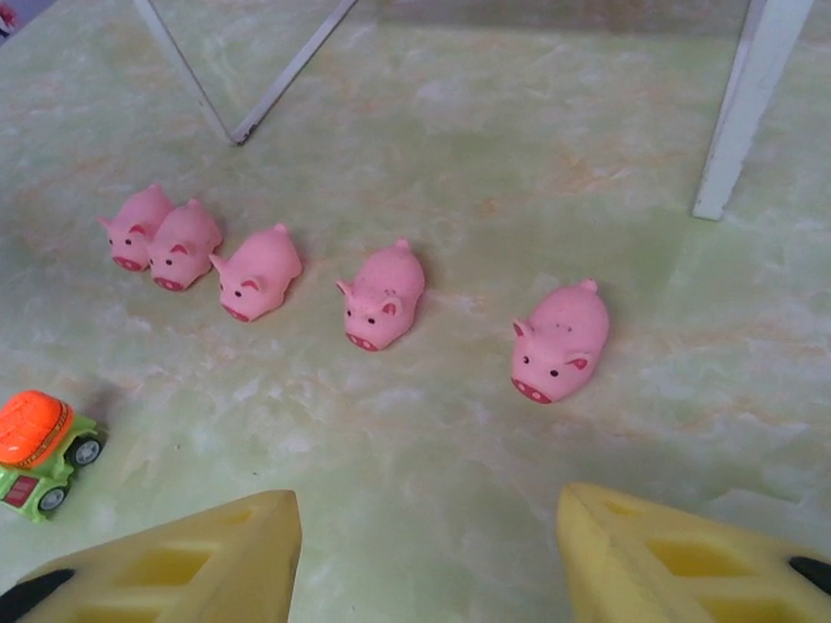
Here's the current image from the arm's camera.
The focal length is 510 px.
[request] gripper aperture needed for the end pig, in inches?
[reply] 1.8in
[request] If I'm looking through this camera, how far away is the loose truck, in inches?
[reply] Somewhere near 8.3in.
